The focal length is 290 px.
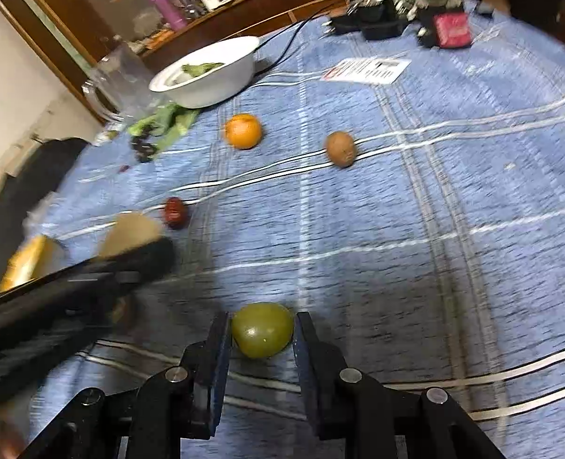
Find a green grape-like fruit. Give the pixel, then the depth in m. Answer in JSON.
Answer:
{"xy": [262, 329], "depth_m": 0.114}

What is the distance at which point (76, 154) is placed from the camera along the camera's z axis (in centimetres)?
112.7

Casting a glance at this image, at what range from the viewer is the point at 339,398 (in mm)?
68

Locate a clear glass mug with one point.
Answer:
[122, 80]

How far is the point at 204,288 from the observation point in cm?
16.7

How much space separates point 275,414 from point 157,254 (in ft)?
0.299

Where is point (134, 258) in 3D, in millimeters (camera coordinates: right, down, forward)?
(-64, 12, 113)

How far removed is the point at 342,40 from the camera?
1.054 ft

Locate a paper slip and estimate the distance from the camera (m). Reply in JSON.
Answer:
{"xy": [367, 70], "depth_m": 0.249}

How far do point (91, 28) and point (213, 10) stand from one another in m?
0.715

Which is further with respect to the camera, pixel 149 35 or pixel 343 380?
pixel 149 35

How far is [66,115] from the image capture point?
1.260m

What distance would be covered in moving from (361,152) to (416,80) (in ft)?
0.347

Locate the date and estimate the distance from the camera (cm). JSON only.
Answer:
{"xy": [175, 212], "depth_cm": 20.7}

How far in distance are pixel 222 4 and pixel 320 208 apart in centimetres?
104.0

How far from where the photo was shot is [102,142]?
1.725 ft

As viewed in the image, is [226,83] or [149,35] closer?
[226,83]

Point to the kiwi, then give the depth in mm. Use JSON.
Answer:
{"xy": [341, 148], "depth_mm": 169}

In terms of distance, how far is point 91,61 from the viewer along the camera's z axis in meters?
0.975

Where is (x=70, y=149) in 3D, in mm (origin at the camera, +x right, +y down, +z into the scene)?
(-1031, -415, 1106)

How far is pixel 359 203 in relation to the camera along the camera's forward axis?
0.520ft

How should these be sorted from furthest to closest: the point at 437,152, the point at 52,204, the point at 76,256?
the point at 52,204, the point at 76,256, the point at 437,152
